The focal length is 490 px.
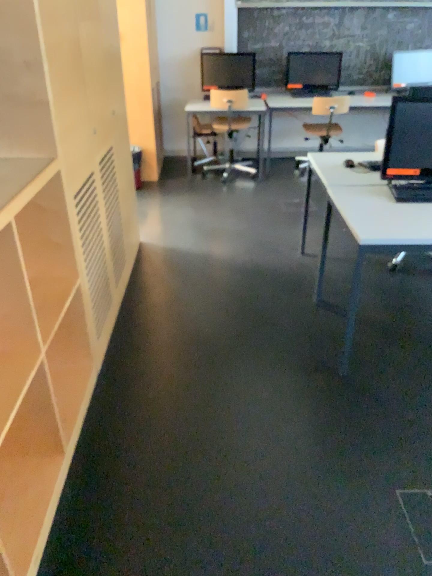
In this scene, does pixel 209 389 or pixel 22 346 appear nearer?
pixel 22 346

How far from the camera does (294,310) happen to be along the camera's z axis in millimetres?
2902

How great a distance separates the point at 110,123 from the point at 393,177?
1.67 meters

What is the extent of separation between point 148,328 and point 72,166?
3.40 feet

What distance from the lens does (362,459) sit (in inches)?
75.7

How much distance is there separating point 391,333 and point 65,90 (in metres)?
2.03

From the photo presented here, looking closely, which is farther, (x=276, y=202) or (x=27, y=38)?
(x=276, y=202)

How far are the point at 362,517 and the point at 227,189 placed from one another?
375 centimetres

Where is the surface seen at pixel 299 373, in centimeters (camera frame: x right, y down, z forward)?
(41, 45, 239)

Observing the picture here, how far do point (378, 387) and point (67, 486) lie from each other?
1426mm

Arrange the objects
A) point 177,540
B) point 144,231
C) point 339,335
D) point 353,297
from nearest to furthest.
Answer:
1. point 177,540
2. point 353,297
3. point 339,335
4. point 144,231

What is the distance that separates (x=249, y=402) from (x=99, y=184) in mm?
1375

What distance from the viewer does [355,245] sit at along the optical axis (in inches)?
80.8

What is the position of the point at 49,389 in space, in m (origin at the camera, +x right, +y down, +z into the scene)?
(-0.60, 0.39, 1.77)

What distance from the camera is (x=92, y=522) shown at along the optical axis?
1.69m

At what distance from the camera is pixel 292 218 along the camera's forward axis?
13.9ft

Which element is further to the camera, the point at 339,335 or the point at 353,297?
the point at 339,335

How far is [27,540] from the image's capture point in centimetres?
155

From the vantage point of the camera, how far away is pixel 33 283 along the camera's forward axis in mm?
1907

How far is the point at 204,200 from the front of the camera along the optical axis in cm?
467

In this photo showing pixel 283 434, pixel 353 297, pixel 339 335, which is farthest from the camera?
pixel 339 335

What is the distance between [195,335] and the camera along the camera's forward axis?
269cm

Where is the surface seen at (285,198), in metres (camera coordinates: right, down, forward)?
(0.68, -0.81, 4.71)
